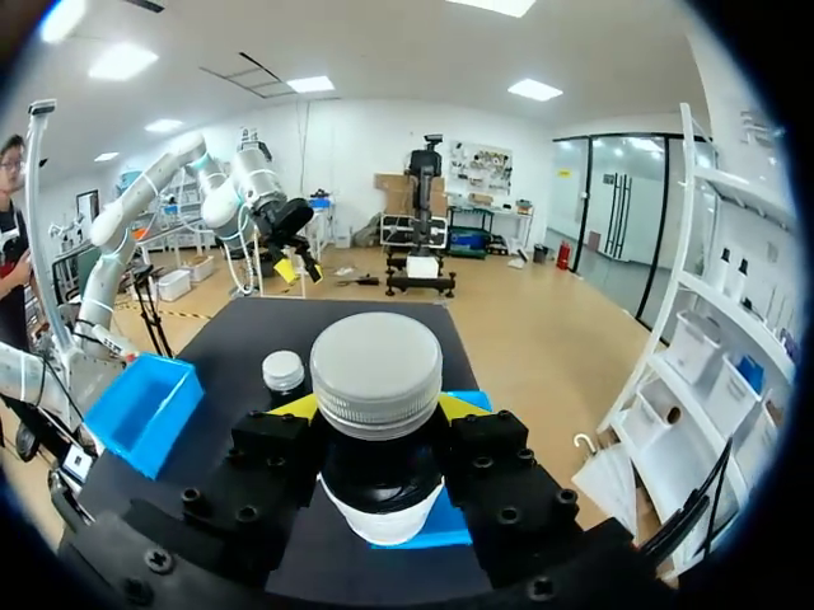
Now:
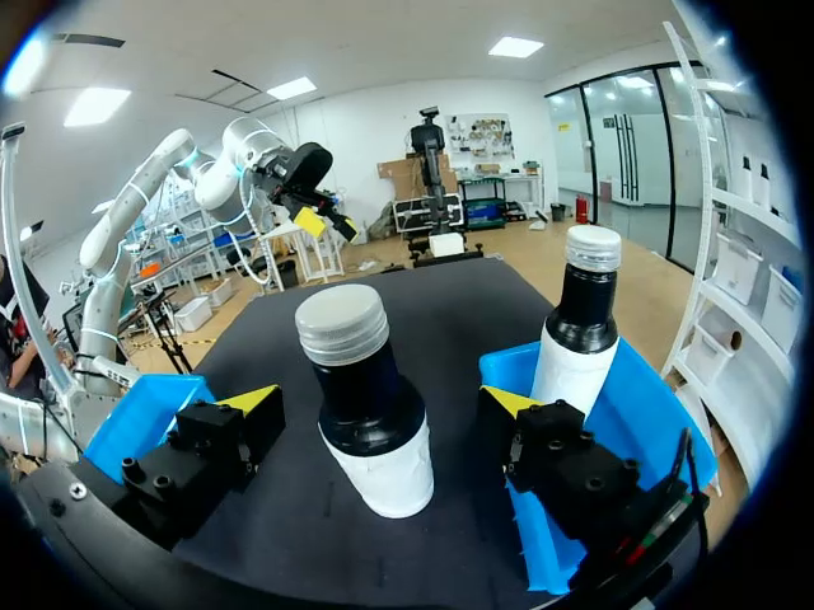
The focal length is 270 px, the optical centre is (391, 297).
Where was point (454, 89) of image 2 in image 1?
[465, 116]
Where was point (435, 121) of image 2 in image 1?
[437, 148]
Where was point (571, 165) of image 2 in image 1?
[563, 212]
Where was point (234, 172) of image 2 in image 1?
[236, 199]
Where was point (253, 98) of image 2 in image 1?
[272, 85]
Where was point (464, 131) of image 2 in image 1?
[466, 159]
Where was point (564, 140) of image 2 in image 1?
[561, 186]
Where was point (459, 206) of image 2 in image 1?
[444, 231]
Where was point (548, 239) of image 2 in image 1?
[524, 279]
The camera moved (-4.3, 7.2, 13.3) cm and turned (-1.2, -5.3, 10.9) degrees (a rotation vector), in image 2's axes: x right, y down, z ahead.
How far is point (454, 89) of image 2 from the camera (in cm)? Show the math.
Same point in image 1: (465, 116)
Lens distortion: too large to triangulate
Depth ≈ 323.3 cm
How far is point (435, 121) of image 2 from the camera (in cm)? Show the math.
Same point in image 1: (437, 148)
Lens distortion: too large to triangulate
Depth ≈ 351.0 cm
